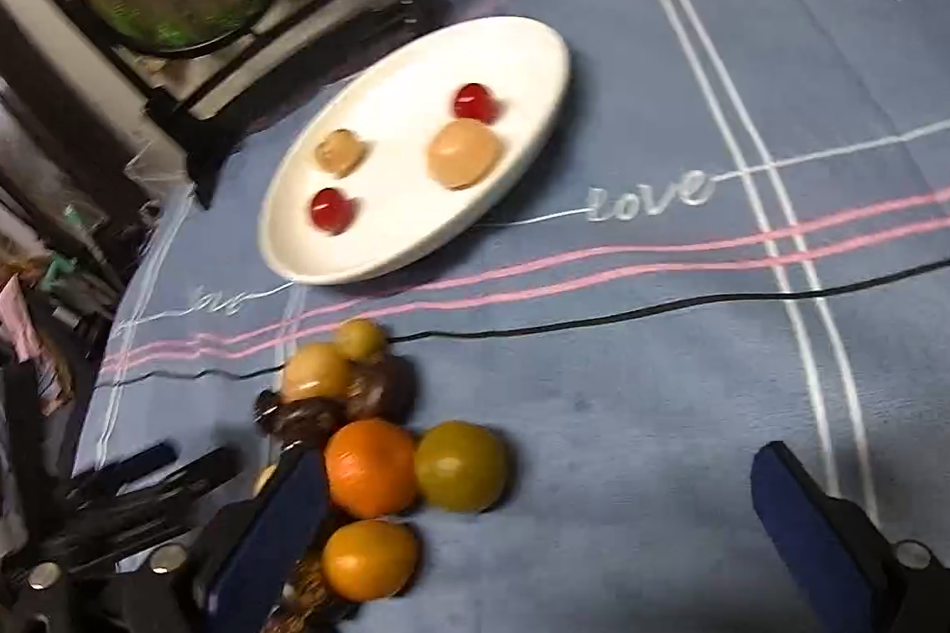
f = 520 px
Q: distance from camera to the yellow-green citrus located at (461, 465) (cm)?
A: 19.6 centimetres
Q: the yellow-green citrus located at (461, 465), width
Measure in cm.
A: 4.0 centimetres
